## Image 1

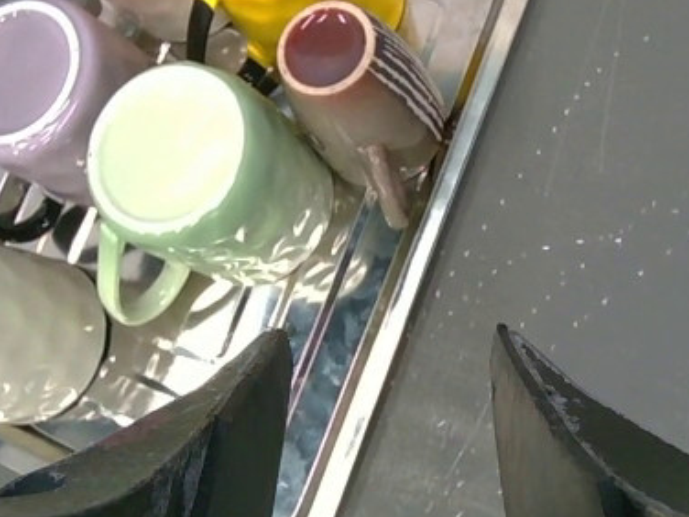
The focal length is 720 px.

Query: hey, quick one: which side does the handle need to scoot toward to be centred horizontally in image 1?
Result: Right.
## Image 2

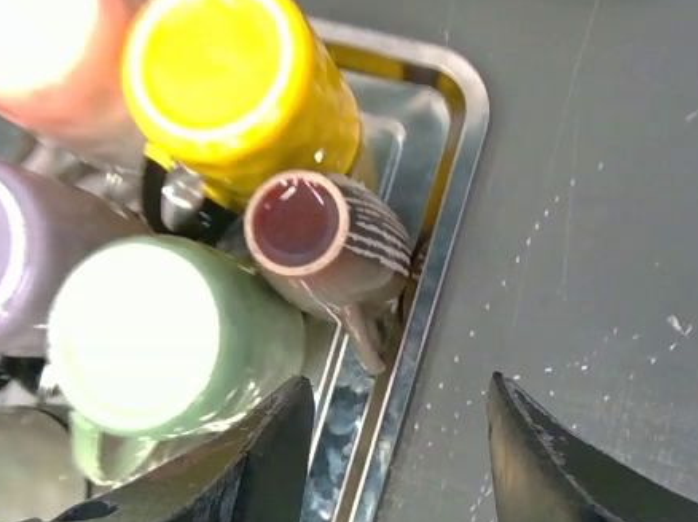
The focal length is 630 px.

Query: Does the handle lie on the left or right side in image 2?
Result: Left.
